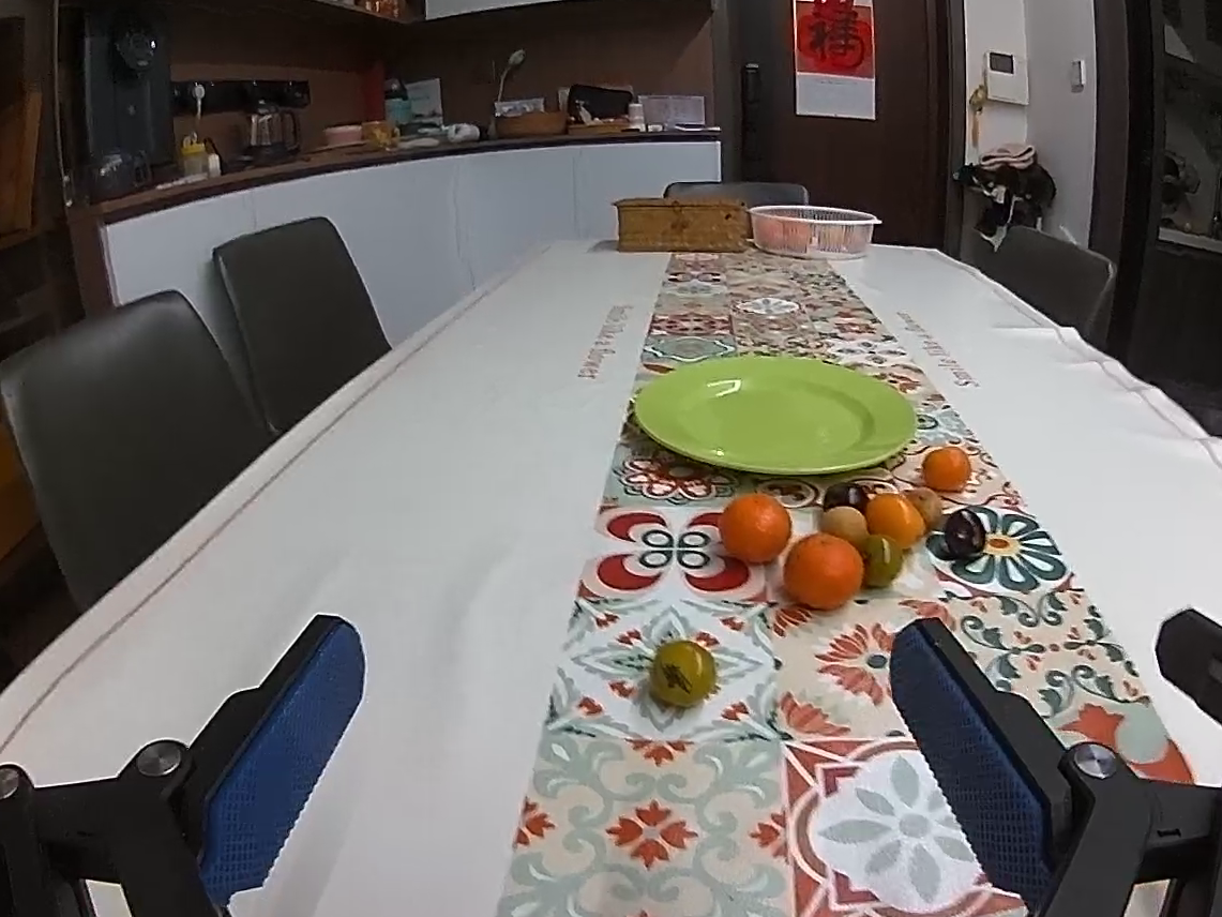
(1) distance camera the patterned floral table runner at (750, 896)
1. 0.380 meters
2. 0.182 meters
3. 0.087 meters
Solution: 2. 0.182 meters
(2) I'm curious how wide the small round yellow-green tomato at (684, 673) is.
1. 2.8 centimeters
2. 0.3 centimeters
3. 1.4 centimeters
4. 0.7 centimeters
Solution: 1. 2.8 centimeters
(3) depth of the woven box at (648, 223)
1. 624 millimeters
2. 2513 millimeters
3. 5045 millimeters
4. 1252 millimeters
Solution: 4. 1252 millimeters
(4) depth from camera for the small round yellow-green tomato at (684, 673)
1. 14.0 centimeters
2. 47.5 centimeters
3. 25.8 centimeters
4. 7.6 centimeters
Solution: 3. 25.8 centimeters
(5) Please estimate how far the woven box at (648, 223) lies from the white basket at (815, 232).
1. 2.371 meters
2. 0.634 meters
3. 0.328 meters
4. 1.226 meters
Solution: 3. 0.328 meters
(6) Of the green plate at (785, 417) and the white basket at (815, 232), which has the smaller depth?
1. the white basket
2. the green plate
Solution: 2. the green plate
